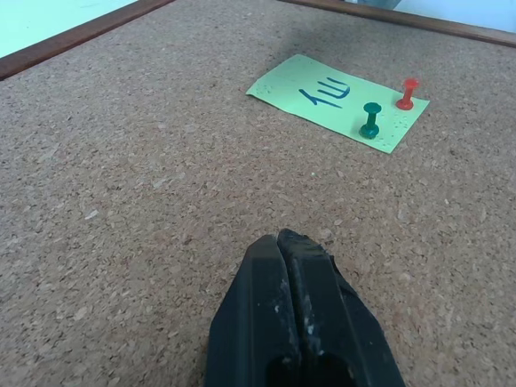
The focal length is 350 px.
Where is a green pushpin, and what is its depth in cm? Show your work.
Pixel: (371, 121)
Endpoints: (367, 138), (374, 103)
Size in pixels = sqrt((374 - 367)^2 + (138 - 103)^2) = 36 px
Actual size ≈ 1.5 cm
Distance from the camera = focal length * actual size / size in pixels = 350 * 1.5 / 36 = 14.6 cm
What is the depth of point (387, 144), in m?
0.146
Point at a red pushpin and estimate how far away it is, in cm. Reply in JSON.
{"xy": [406, 92], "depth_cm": 16.1}
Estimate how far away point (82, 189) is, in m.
0.126
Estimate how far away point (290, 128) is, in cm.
15.3
